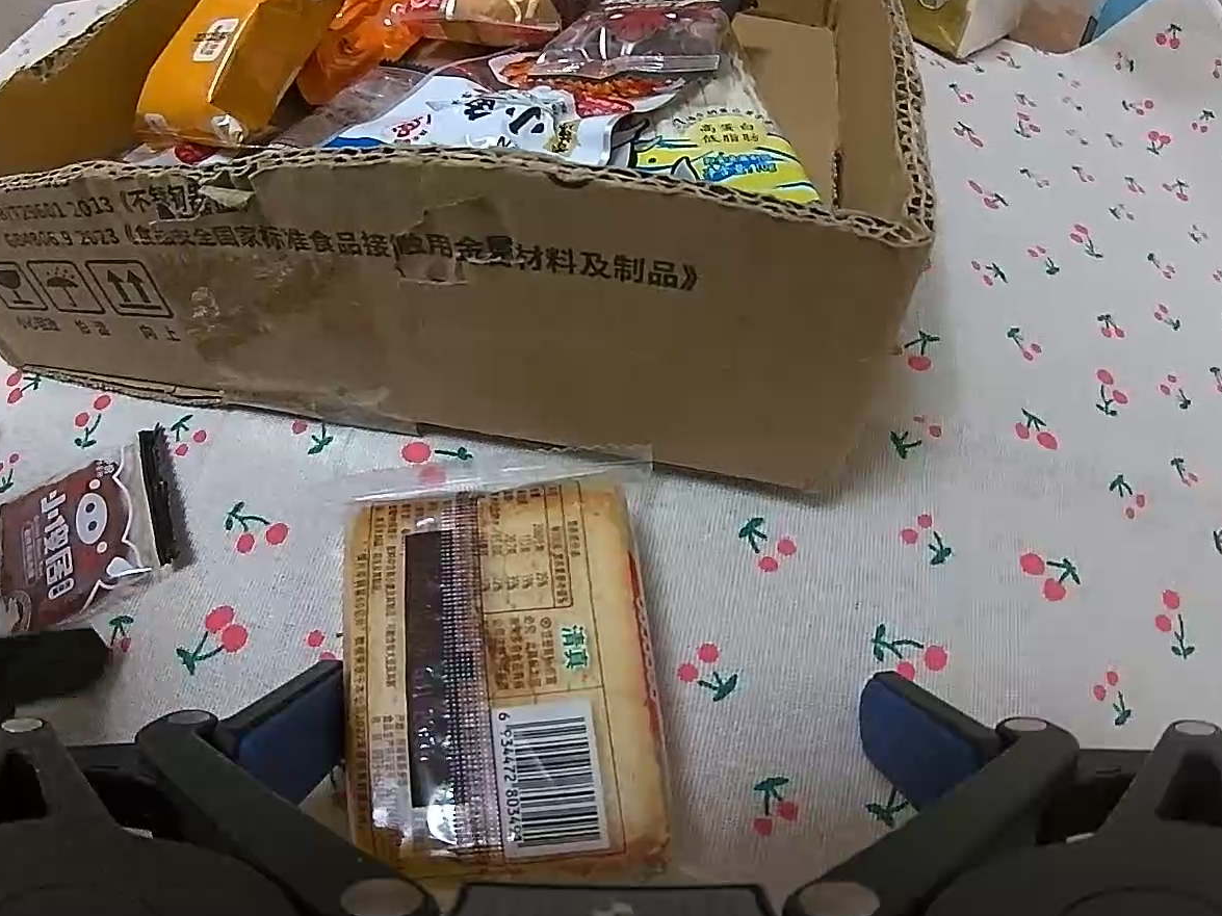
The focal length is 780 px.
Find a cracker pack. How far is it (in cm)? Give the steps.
Pixel: (499, 668)
Endpoints: (347, 697), (654, 674)
Size in the image = sqrt((654 - 347)**2 + (697 - 674)**2) = 308 px
True size ~ 5.5 cm
Distance = focal length * true size / size in the image = 780 * 5.5 / 308 = 13.9 cm
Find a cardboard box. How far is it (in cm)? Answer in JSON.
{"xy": [536, 304], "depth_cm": 13.5}
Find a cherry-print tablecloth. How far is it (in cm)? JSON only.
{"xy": [1108, 366], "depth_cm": 20.4}
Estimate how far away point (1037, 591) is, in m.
0.165
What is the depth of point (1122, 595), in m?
0.164
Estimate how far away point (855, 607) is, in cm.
16.3
